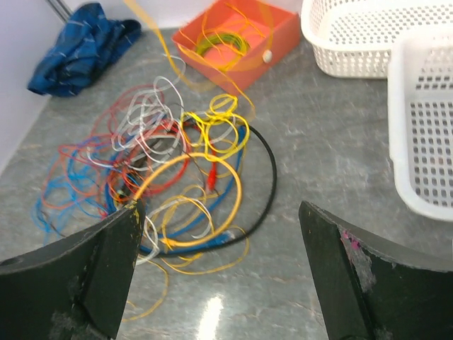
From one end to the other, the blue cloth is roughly 9.8 inches.
